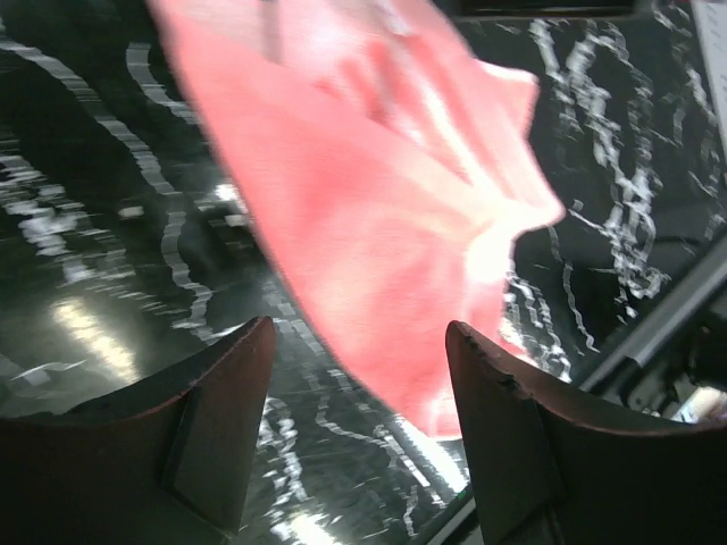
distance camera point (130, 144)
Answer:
Roughly 20.1 centimeters.
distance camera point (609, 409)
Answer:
Roughly 7.8 centimeters.
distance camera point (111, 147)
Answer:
Roughly 19.8 centimeters.
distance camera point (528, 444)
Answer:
Roughly 7.6 centimeters.
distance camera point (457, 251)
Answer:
Roughly 25.1 centimeters.
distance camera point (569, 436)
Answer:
Roughly 6.1 centimeters.
